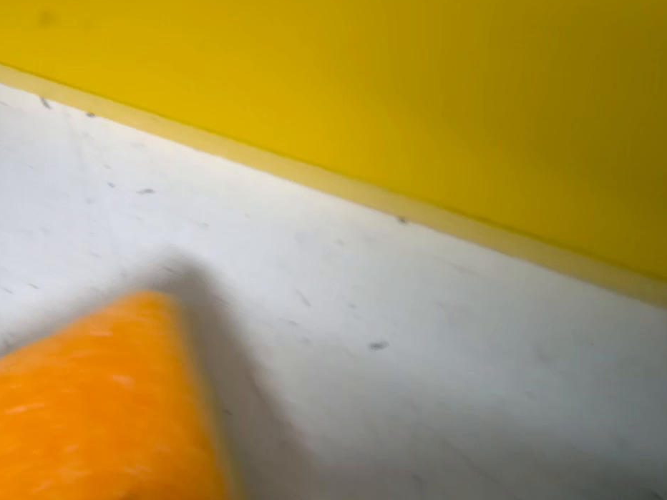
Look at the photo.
depth at the spot at 356,222:
4.7 inches
depth of the spot at 305,33:
4.6 inches
the spot at 34,110 distance from viewpoint:
4.8 inches
